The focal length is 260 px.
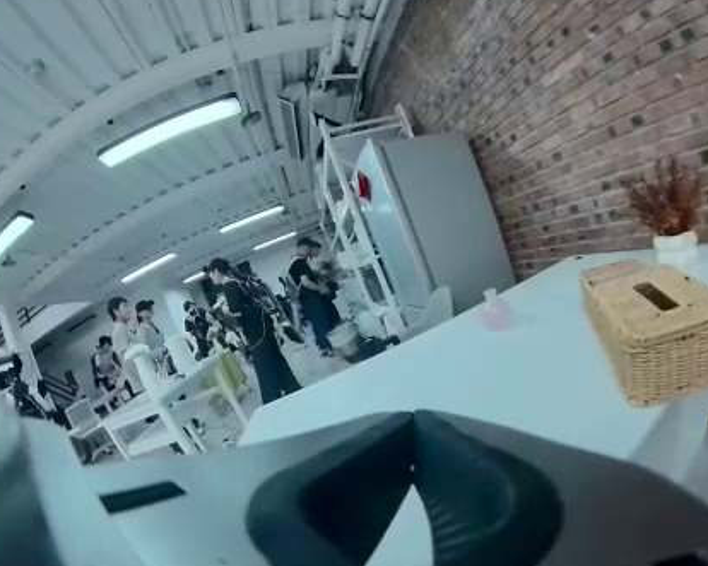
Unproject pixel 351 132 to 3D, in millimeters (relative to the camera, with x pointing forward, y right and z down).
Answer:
(1689, -53, -1053)

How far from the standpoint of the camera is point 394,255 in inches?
54.50

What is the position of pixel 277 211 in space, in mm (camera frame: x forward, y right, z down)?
(4544, -1364, -1249)

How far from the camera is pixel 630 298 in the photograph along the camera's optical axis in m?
0.210

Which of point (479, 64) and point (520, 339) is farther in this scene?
point (479, 64)

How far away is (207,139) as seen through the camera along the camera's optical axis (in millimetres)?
2584

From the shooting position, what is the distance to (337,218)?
2506 mm

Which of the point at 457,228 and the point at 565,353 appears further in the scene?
the point at 457,228

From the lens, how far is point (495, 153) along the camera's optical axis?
111.4 cm

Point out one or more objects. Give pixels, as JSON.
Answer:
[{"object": "wicker box", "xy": [657, 325]}]

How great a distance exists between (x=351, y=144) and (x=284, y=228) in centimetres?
336.9

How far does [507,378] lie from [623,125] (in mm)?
936

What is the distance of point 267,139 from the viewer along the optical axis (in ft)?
10.008

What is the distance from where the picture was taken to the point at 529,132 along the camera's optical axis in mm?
868

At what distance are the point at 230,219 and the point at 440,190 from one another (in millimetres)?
4560

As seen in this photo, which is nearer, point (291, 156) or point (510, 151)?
point (510, 151)

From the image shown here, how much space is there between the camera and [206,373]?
1767 millimetres

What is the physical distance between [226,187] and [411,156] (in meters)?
3.562
